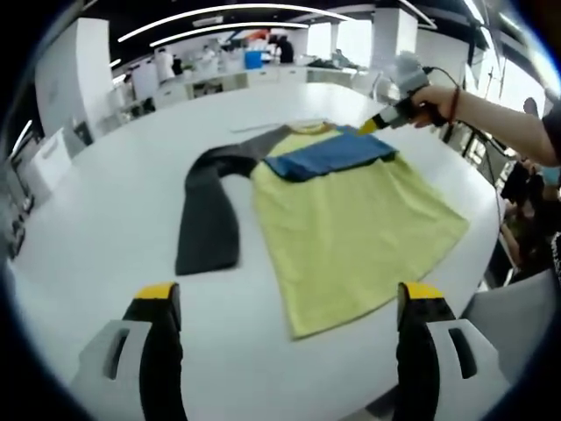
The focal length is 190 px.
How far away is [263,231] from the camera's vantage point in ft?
0.762

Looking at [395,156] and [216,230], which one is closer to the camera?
[216,230]

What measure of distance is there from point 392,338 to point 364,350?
35mm

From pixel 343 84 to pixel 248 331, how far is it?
3075 mm

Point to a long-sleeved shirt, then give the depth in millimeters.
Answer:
(351, 219), 244 millimeters

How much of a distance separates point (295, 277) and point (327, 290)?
0.037 meters

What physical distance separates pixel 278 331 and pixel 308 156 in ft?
0.954

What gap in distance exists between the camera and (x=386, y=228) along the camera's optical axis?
0.234 m

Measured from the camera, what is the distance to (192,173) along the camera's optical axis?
29.2 cm

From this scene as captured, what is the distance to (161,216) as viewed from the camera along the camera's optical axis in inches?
9.60

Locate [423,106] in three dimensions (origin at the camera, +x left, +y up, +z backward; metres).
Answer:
(-0.249, 0.184, -0.235)

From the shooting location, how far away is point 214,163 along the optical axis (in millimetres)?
309

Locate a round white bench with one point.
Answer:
(105, 219)

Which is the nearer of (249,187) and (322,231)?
(322,231)

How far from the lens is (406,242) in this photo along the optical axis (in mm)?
217

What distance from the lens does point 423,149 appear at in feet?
1.399

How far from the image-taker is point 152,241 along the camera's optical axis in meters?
0.212

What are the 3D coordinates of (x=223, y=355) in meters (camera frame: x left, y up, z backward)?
(0.062, -0.142, -0.128)

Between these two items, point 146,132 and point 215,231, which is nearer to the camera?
point 215,231
